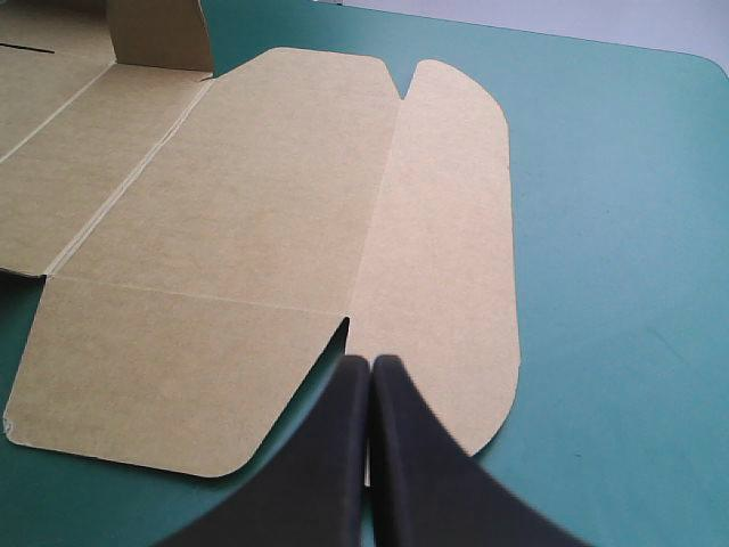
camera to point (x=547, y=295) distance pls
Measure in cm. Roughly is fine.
36 cm

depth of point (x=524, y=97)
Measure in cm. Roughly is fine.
57 cm

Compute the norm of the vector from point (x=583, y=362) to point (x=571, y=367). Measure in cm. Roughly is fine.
1 cm

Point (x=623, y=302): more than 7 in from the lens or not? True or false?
true

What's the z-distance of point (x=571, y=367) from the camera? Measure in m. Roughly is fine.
0.32 m

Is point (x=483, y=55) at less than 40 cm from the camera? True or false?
false

